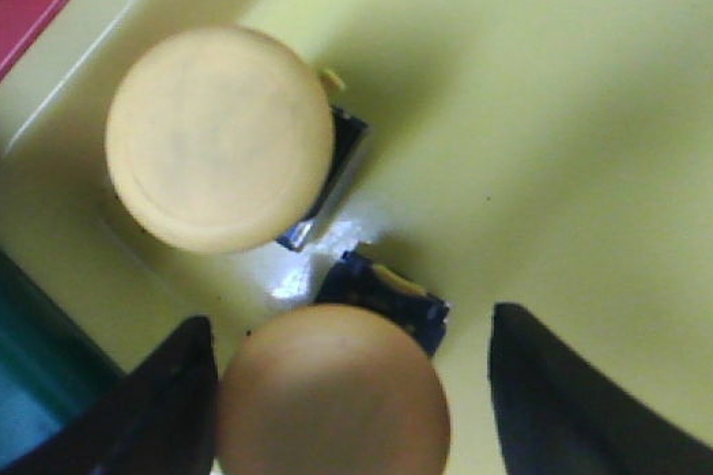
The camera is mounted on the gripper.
- If the yellow button at 219,127 is the target, which direction of camera turn would correct the aim, left or right?
- left
- Taking x to grow rightward, would the offset dx = x_centre - x_object for the yellow button at 219,127 be positive or negative?
- positive
